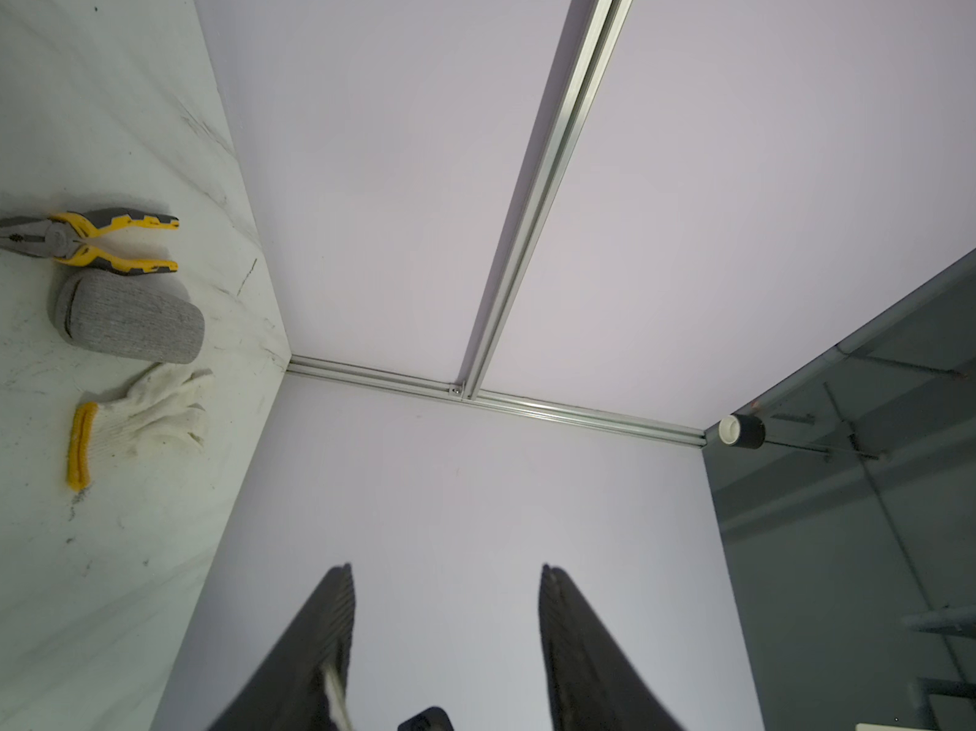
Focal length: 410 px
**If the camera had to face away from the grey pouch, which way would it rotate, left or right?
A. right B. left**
A.

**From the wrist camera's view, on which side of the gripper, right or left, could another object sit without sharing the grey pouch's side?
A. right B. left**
A.

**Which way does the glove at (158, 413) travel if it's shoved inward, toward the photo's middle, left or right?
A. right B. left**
A.

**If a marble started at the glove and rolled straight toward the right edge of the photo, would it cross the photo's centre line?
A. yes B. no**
A.

